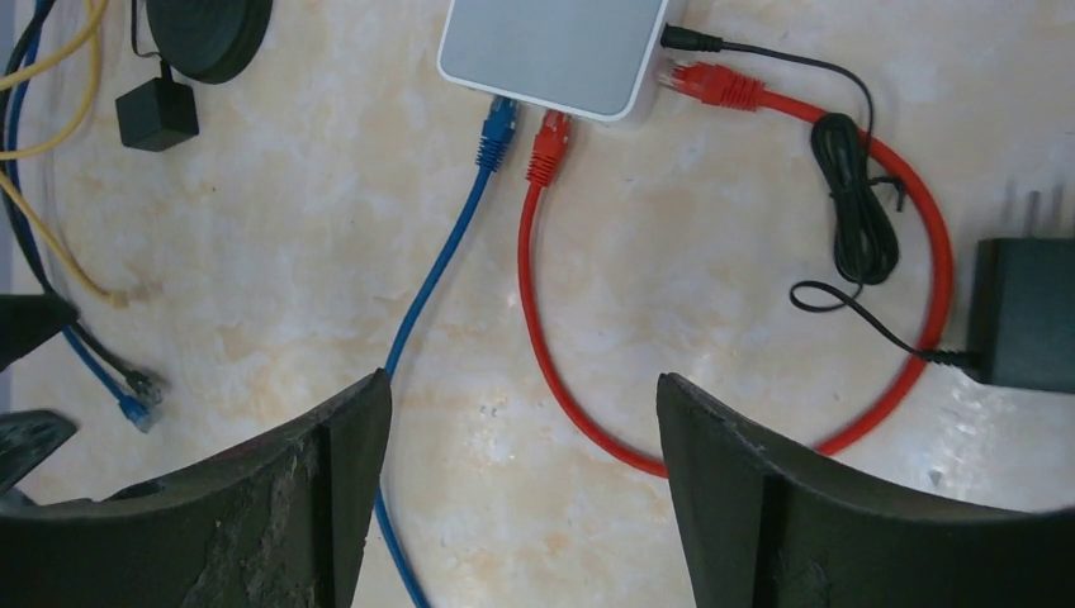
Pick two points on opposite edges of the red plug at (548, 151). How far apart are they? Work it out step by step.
Physical size ≈ 3.4 cm
Edges: (537, 186), (561, 112)
Size in pixels = √((561 - 537)² + (186 - 112)²) = 78 px
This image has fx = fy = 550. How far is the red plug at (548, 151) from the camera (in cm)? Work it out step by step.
Distance = focal length × physical size / size in pixels = 550 × 3.4 / 78 = 24.0 cm
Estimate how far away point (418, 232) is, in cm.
30.3
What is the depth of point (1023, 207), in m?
0.188
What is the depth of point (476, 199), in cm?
27.4
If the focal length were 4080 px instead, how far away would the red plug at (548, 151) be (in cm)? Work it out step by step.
Distance = focal length × physical size / size in pixels = 4080 × 3.4 / 78 = 177.8 cm
